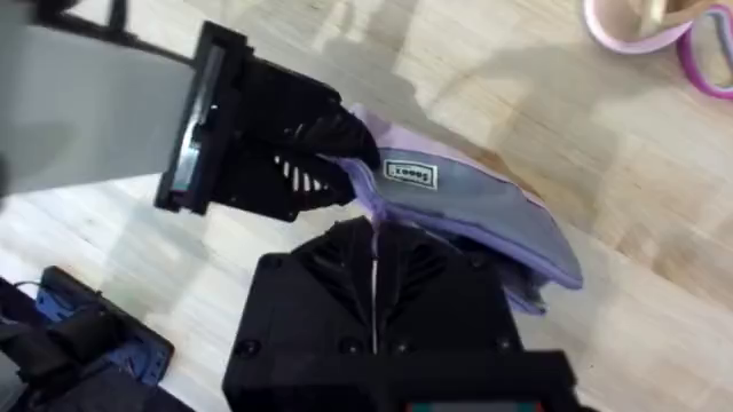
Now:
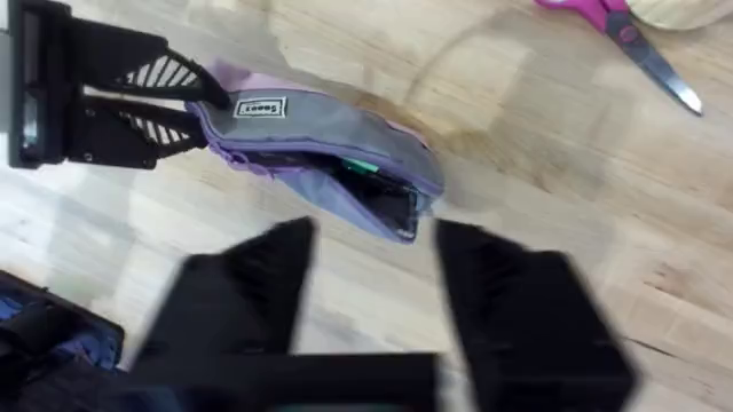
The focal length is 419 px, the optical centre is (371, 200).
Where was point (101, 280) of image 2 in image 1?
[160, 294]
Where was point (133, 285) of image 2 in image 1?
[194, 304]
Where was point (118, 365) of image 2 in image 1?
[160, 383]
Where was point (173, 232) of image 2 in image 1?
[250, 258]
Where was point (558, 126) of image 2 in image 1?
[694, 216]
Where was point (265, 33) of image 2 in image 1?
[392, 73]
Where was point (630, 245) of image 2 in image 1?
out of view
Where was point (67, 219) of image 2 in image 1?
[137, 226]
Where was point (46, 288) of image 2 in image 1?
[100, 293]
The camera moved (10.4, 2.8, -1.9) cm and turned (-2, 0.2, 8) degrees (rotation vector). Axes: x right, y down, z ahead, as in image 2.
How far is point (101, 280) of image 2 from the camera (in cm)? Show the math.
Same point in image 1: (160, 294)
Lens distortion: small
With the camera's turn undone = (160, 294) rotated by (2, -0.2, -8) degrees = (174, 307)
Disparity in x = 174 - 101 = 73 px
Pixels from centre = 174 - 371 = -197 px
Depth = (focal length × move right - pixels from centre × move ahead) / disparity = (419 × 10.4 - (-197) × (-1.9)) / 73 = (4357.6 - 374.3) / 73 = 3983.3 / 73 = 54.6 cm
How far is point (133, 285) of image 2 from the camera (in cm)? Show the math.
Same point in image 1: (194, 304)
Lens distortion: small
With the camera's turn undone = (194, 304) rotated by (2, -0.2, -8) degrees = (209, 312)
Disparity in x = 209 - 133 = 76 px
Pixels from centre = 209 - 371 = -162 px
Depth = (focal length × move right - pixels from centre × move ahead) / disparity = (419 × 10.4 - (-162) × (-1.9)) / 76 = (4357.6 - 307.8) / 76 = 4049.8 / 76 = 53.3 cm
